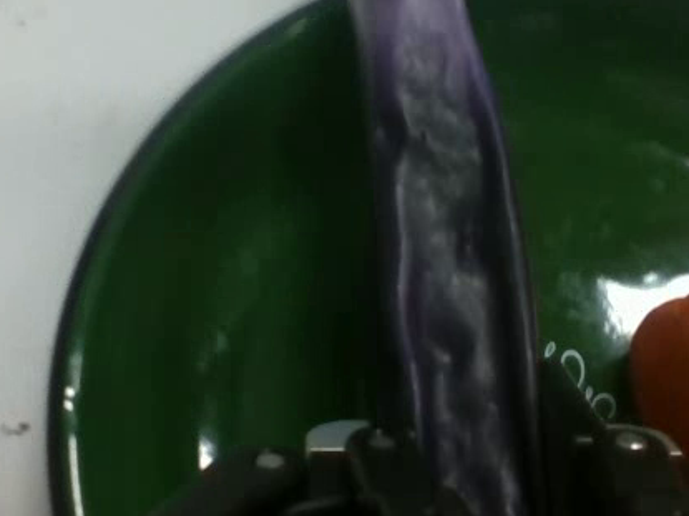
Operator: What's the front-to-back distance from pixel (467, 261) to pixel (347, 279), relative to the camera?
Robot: 9.6 cm.
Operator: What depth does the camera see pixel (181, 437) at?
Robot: 24.2 cm.
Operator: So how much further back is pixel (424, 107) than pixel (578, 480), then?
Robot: 3.0 cm.
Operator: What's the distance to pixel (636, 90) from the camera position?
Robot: 27.3 cm.
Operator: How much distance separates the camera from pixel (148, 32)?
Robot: 29.8 cm.
